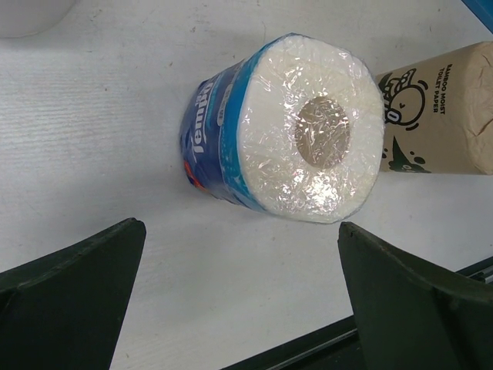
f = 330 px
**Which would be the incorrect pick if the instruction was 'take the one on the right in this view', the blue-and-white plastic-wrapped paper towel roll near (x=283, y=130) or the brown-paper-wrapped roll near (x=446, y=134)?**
the blue-and-white plastic-wrapped paper towel roll

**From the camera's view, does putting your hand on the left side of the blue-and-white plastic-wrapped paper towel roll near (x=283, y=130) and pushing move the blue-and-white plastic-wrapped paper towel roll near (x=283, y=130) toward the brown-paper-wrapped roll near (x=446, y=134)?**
yes

